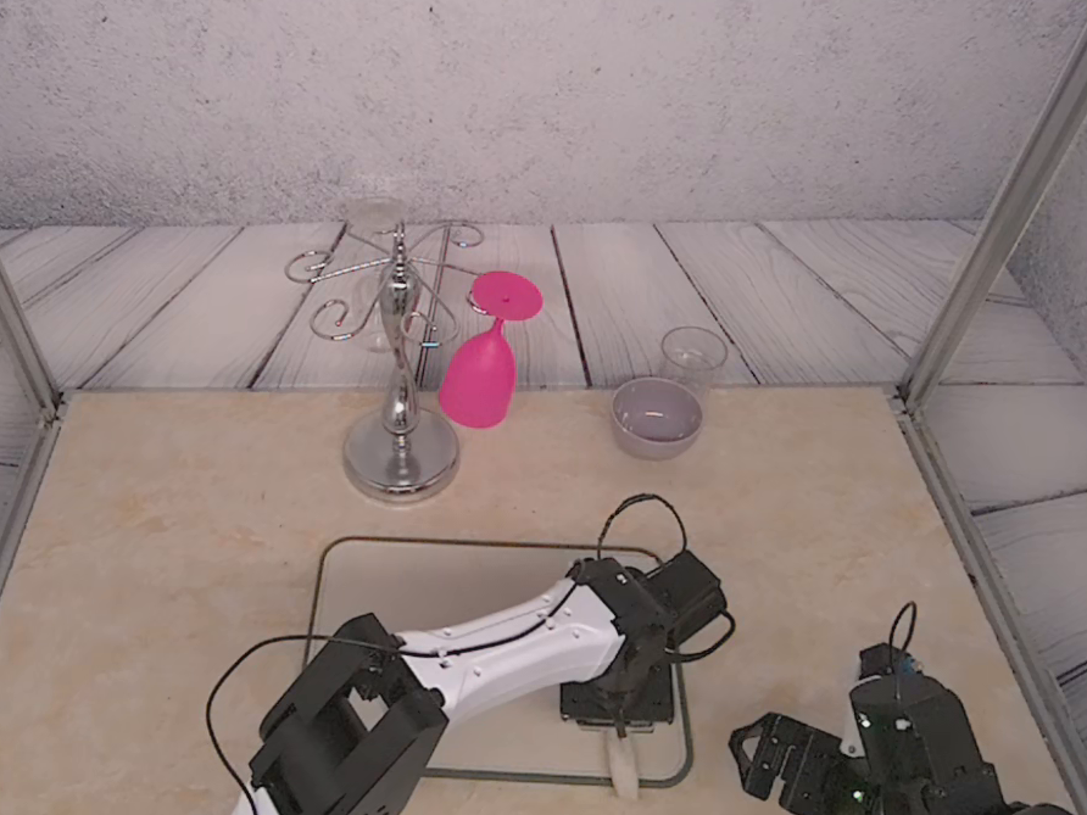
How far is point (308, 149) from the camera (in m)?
1.011
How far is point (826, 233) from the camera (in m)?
1.092
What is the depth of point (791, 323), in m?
1.193
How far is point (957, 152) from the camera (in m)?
1.010
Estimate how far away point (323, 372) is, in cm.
125.3
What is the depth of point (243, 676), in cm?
57.7
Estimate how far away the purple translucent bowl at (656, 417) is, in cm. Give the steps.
Edge pixels: (609, 417), (702, 417)
Real size ≈ 11.4 cm
Apparent size = 702 − 609 = 93 px
Focal length ≈ 920 px
Distance = focal length × real size / apparent size = 920 × 11.4 / 93 = 112.8 cm
